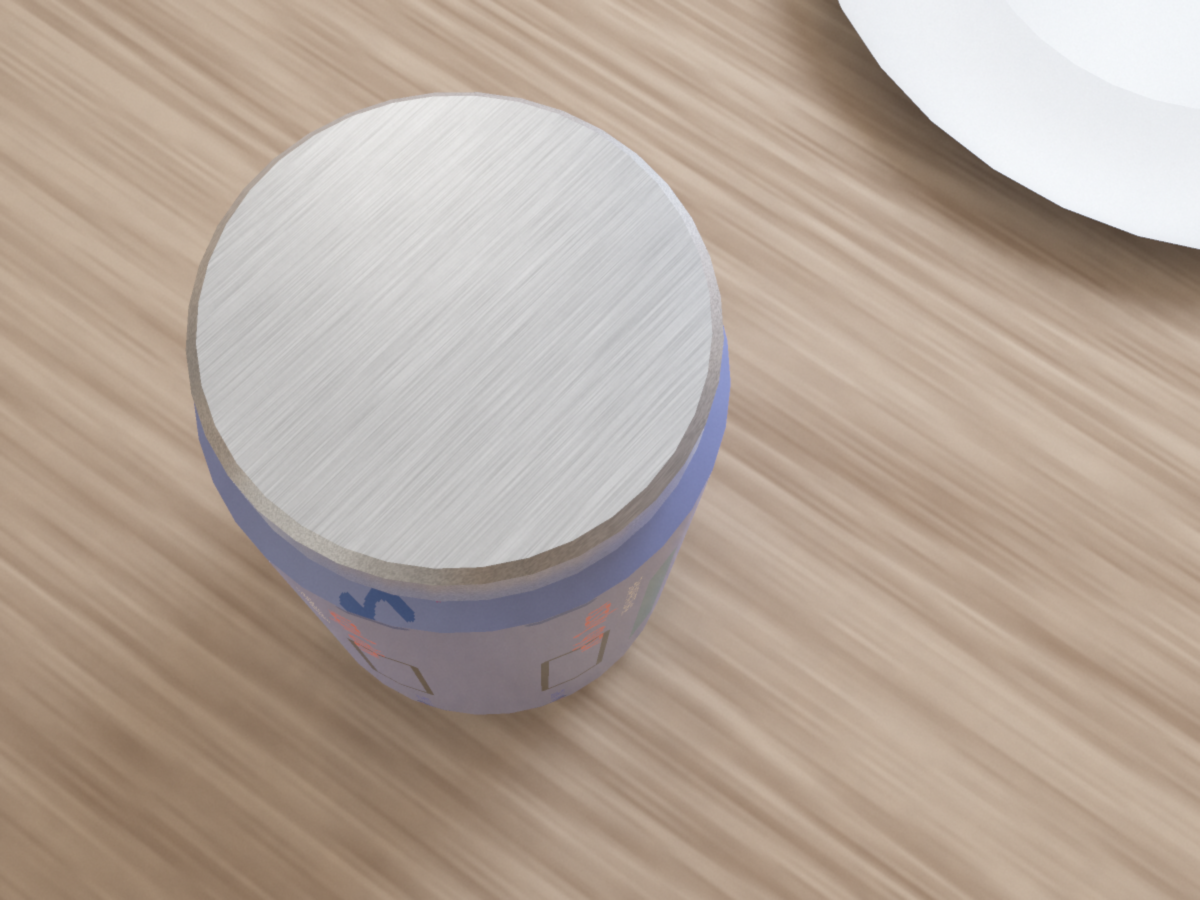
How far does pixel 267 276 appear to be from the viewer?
19.3 centimetres

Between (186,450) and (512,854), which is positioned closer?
(512,854)

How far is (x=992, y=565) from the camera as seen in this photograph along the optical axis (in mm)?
320

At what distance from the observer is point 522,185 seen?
20.0cm

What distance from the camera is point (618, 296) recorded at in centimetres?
19.4

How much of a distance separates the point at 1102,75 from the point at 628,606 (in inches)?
8.99

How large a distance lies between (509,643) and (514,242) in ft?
0.212

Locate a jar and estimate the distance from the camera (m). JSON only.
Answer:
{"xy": [463, 390], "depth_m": 0.189}

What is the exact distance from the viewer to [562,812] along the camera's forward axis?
298 mm

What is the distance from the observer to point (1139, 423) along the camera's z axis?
334 millimetres

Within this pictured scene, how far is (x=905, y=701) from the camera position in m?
0.309

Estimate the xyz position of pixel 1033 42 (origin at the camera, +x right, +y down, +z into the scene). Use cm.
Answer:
(12.1, -11.4, 36.2)

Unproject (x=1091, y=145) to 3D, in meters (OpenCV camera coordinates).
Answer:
(0.131, -0.081, 0.346)

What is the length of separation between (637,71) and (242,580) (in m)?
0.174

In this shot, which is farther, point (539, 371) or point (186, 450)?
point (186, 450)

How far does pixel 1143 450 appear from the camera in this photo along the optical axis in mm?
331

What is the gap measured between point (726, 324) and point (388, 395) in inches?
6.47

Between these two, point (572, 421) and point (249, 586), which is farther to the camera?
point (249, 586)
